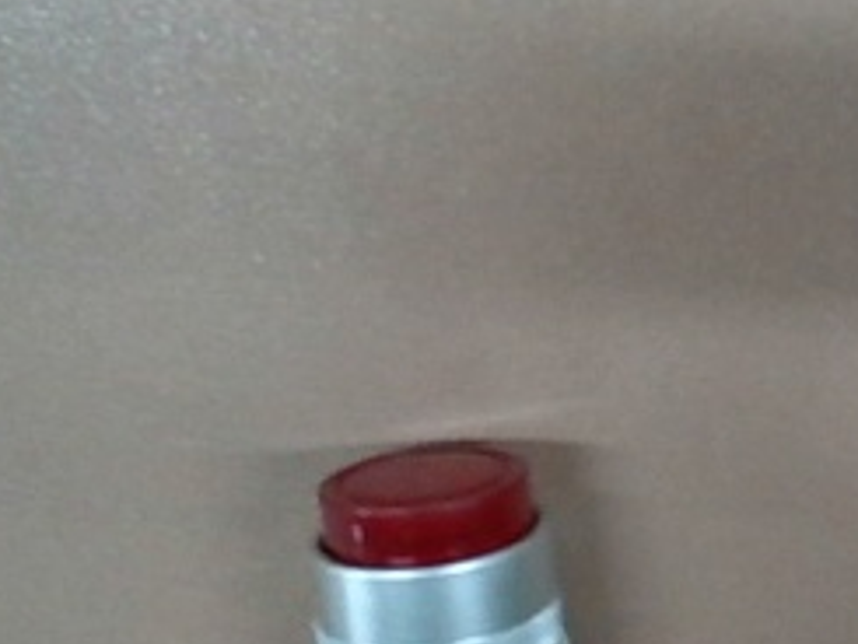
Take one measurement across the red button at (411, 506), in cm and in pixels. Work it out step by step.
Real size ≈ 2.2 cm
Endpoints: (324, 515), (530, 496)
Size in the image = sqrt((530 - 324)^2 + (515 - 496)^2) = 207 px
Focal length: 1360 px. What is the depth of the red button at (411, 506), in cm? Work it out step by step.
Distance = focal length * real size / size in the image = 1360 * 2.2 / 207 = 14.5 cm
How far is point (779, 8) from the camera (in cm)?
15.1
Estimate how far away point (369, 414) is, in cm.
16.3
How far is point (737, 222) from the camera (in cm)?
15.7
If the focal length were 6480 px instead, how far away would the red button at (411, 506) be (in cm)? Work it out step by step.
Distance = focal length * real size / size in the image = 6480 * 2.2 / 207 = 68.9 cm
